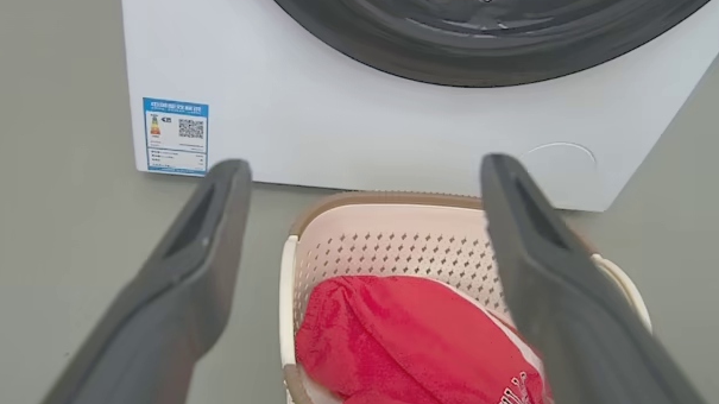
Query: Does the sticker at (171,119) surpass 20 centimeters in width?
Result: No.
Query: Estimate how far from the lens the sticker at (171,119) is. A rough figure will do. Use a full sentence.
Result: The sticker at (171,119) lies at roughly 26 inches from the camera.
